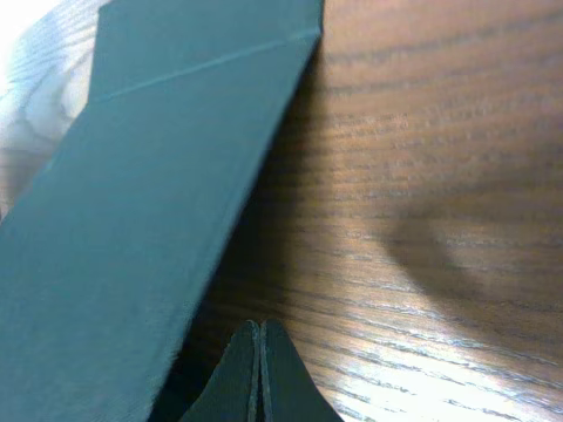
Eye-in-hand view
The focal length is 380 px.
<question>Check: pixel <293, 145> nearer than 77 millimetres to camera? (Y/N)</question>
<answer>N</answer>
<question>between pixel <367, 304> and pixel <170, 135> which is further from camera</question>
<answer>pixel <170, 135></answer>
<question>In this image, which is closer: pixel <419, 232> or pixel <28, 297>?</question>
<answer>pixel <419, 232></answer>
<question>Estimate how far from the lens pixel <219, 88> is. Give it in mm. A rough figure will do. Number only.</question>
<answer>172</answer>
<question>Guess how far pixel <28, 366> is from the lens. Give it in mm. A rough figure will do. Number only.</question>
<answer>129</answer>
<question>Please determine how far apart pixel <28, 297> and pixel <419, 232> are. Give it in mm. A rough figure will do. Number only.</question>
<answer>160</answer>
